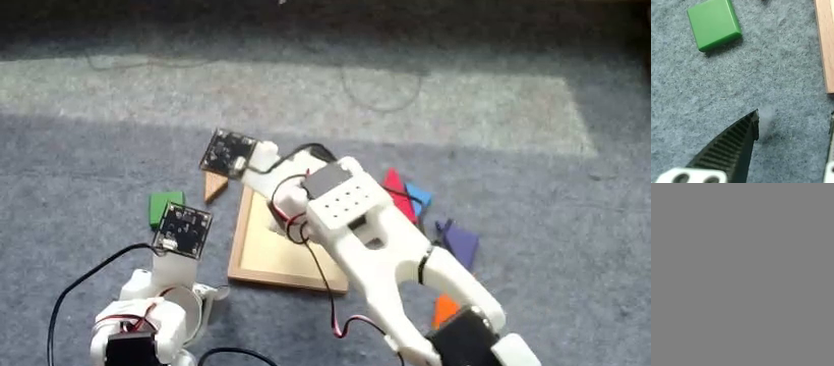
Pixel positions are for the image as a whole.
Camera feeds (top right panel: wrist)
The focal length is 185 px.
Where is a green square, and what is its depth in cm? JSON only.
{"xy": [713, 22], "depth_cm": 14.0}
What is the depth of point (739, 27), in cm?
13.9
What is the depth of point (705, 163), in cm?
8.3
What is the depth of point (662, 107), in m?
0.15
